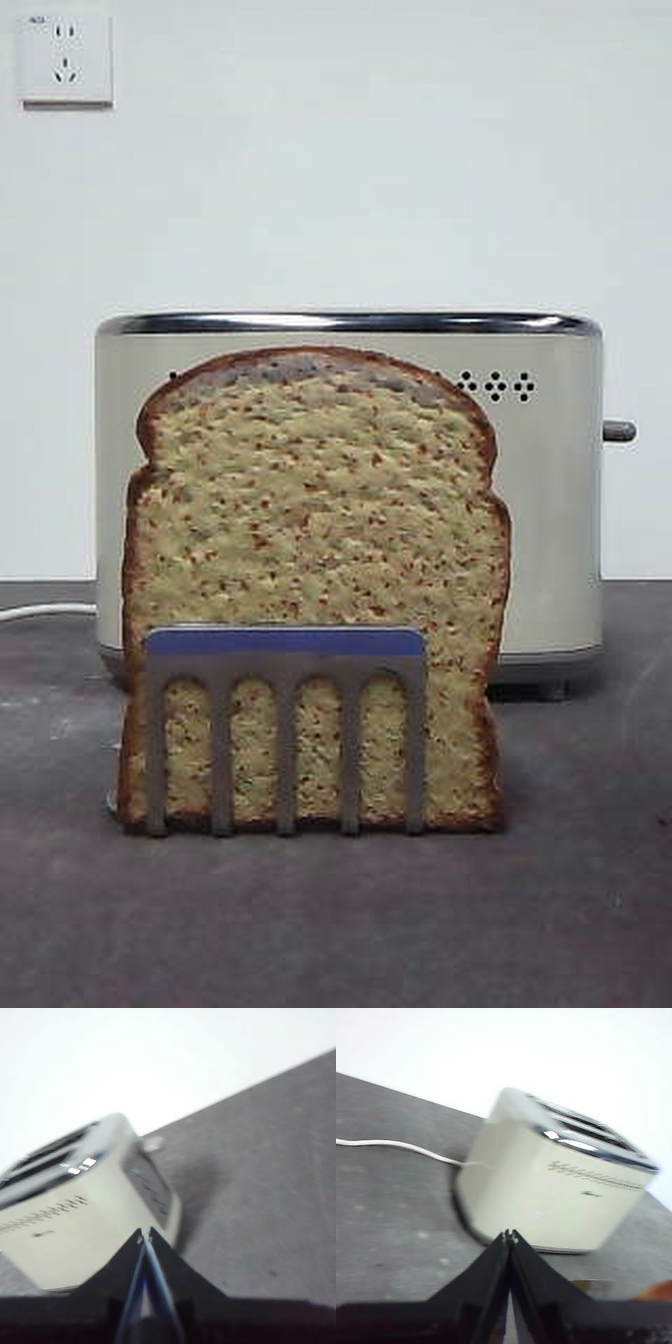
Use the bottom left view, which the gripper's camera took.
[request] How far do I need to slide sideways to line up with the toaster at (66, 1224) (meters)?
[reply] 0.094 m to the left
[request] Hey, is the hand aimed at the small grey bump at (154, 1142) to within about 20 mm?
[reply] no
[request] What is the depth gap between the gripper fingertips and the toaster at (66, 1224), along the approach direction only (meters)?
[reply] ~0.223 m
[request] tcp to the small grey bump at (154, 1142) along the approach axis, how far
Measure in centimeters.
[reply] ~28.6 cm
